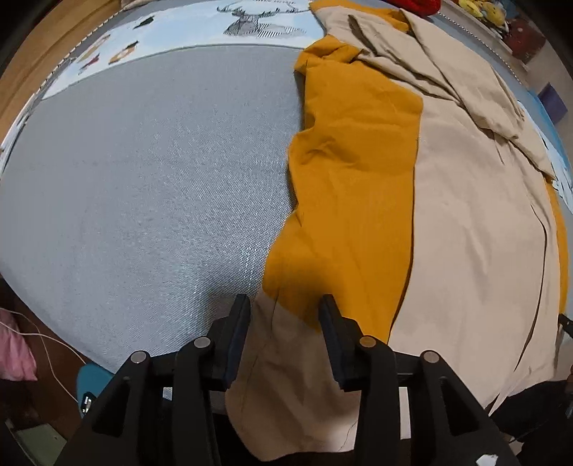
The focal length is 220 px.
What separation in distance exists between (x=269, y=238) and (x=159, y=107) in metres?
0.175

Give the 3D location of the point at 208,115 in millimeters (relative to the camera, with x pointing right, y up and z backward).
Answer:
(-66, 111, -159)

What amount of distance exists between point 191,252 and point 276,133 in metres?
0.110

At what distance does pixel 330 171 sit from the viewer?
0.136 m

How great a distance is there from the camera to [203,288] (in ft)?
0.435

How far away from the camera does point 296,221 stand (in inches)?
4.85

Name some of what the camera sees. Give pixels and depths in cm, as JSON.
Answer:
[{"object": "broad grey mat", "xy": [150, 186], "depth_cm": 14.5}, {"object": "big garment", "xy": [472, 222], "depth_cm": 13.2}]

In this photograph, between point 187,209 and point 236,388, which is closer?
point 236,388

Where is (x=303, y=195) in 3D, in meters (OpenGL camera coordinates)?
(0.011, 0.028, -0.126)

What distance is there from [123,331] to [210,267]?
8.8 centimetres

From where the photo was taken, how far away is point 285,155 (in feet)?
0.503

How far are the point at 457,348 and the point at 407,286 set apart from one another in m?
0.081

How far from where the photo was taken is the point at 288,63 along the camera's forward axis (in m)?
0.179

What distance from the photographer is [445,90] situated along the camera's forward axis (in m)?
0.178

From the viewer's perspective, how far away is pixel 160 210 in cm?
14.1

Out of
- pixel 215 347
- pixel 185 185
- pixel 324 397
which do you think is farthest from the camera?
pixel 185 185

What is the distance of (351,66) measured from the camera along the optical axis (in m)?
0.142

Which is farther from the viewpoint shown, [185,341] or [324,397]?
[185,341]
